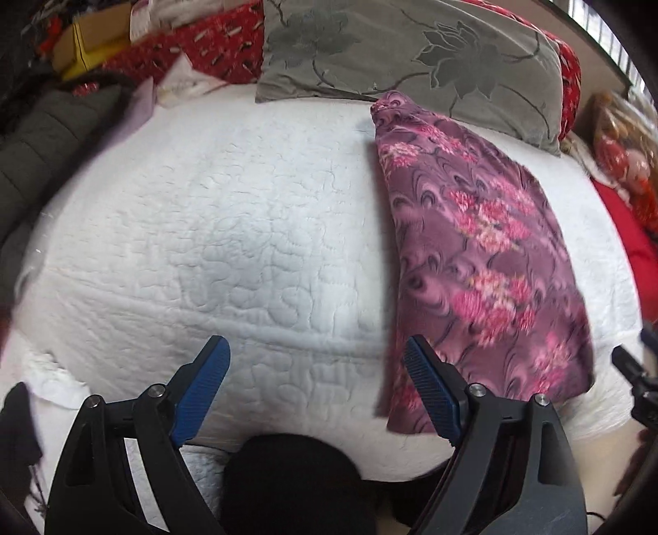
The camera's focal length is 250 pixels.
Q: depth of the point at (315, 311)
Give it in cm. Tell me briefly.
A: Looking through the camera, the point at (315, 311) is about 17.0 centimeters away.
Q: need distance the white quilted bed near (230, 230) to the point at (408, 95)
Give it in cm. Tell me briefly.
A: The white quilted bed near (230, 230) and the point at (408, 95) are 35.2 centimeters apart.
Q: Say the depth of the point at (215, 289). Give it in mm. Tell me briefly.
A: In this image, the depth of the point at (215, 289) is roughly 176 millimeters.
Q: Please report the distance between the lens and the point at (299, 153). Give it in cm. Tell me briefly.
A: In camera coordinates, the point at (299, 153) has a depth of 25.7 centimeters.
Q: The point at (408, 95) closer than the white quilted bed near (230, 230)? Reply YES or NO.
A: NO
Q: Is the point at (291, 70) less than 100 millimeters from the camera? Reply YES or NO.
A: NO
